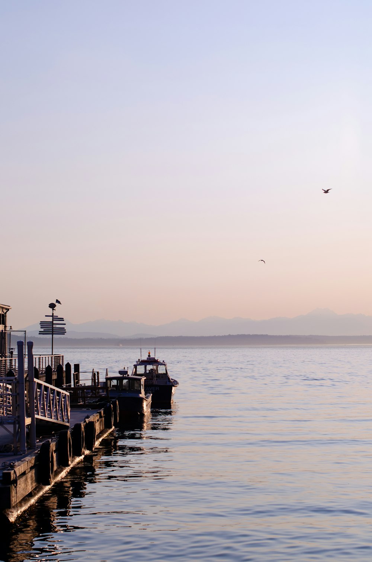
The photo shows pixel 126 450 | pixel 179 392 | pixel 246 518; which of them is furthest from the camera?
pixel 179 392

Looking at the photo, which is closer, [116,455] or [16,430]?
[16,430]

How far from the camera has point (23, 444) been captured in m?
22.4

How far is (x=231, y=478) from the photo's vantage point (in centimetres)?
2458

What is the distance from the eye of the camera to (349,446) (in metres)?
32.5

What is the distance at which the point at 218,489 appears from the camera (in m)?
22.7

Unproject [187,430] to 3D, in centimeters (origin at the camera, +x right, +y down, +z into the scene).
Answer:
(8, 863, 4003)

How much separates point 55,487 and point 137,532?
20.5 ft

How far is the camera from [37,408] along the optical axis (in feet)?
84.7

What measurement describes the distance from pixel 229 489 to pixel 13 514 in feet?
24.9

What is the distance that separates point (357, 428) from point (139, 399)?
1484 cm

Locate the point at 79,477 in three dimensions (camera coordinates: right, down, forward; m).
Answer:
(-3.88, 7.18, 25.30)

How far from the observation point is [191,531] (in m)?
17.8

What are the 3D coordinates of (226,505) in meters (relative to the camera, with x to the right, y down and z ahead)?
(1.20, 6.62, 20.42)

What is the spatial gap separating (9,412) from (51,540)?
10360 millimetres

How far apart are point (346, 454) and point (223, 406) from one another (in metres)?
25.1

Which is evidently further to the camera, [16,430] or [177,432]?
[177,432]

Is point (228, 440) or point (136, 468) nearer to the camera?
point (136, 468)

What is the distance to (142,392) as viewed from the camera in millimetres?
48969

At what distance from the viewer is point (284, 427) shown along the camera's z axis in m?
40.5

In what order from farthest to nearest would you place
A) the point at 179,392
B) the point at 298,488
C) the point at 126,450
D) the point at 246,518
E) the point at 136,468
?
the point at 179,392
the point at 126,450
the point at 136,468
the point at 298,488
the point at 246,518

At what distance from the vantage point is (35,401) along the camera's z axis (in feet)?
82.4

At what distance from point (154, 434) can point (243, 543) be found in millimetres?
22869
